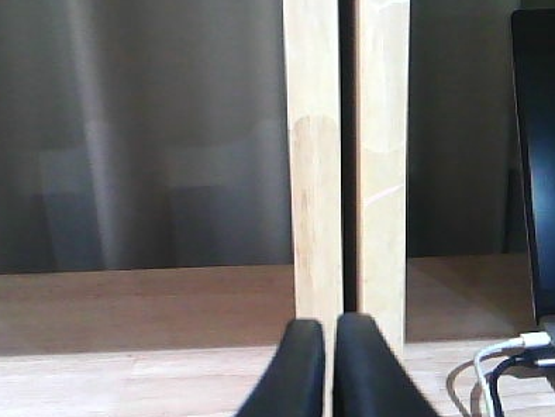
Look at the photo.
Prompt: Find the distance between the surface at column 373, row 272 and the camera. [centimetres] Round it. Just the number.
Response: 27

Prompt: how far the surface at column 482, row 347 from the surface at column 252, row 209
[centimetres] Round it. Just the number.
Response: 27

Prompt: What's the distance from my viewpoint to the surface at column 482, row 347 in centimetres? Round it. Just the number.
Response: 46

Prompt: Measure how far the surface at column 164, row 352 and the surface at column 554, row 410 are from each other. [centimetres] Round it. Just the number.
Response: 25

Prompt: How far into the scene is the surface at column 252, row 209, counting from the camera in centimetres? Round it. Just the number.
Response: 65

Prompt: Need the camera-distance difference: the surface at column 434, row 79 minus the surface at column 164, row 352. [centimetres] Round it. Just the number.
Response: 11

Prompt: Say whether the surface at column 554, row 410 sits closer to the lens than the surface at column 361, row 123 does. Answer yes or no.
Response: No.

Prompt: Measure the straight-line distance from the surface at column 361, row 123 to the surface at column 373, row 272. [centimetres] Round it. Just the number.
Response: 6

